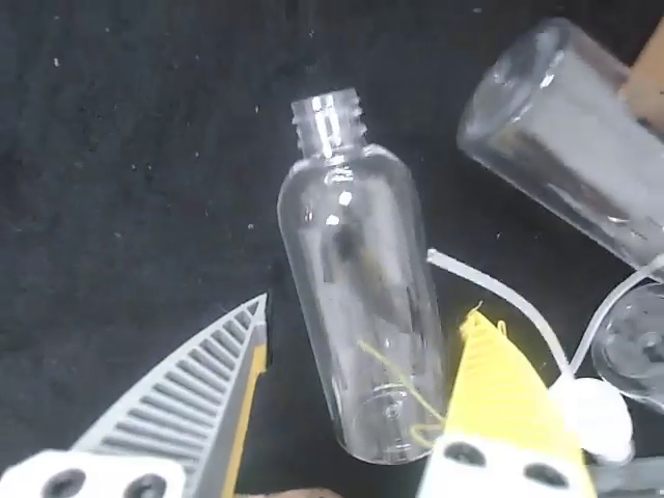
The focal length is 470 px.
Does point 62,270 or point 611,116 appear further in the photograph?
point 62,270

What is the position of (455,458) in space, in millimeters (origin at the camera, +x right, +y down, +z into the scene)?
(22, 36, 78)

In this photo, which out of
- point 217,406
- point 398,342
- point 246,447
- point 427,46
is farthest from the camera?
point 246,447

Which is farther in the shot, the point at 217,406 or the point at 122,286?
the point at 122,286

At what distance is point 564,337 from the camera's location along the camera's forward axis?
17.9 centimetres

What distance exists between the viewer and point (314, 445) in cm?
18.8

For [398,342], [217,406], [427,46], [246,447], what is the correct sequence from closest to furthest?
[217,406]
[398,342]
[427,46]
[246,447]

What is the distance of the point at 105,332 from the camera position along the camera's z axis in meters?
0.171

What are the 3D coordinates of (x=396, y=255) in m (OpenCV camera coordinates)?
(0.019, 0.003, 0.118)

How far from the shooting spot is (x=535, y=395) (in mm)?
94

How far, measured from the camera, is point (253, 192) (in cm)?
15.9

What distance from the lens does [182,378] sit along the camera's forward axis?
98 mm

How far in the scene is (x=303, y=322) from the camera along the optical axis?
173mm

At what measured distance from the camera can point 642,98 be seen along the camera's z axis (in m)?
0.142

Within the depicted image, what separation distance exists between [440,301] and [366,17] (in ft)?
0.327

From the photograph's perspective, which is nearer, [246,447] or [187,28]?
[187,28]

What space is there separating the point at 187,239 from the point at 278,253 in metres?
0.032

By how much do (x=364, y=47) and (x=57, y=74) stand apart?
3.76 inches

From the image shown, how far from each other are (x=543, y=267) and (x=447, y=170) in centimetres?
5.1

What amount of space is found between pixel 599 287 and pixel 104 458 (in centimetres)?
17.0

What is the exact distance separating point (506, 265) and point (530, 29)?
78 millimetres

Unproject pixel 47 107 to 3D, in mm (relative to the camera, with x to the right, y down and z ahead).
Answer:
(-86, -42, 149)

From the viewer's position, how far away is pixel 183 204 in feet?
0.523
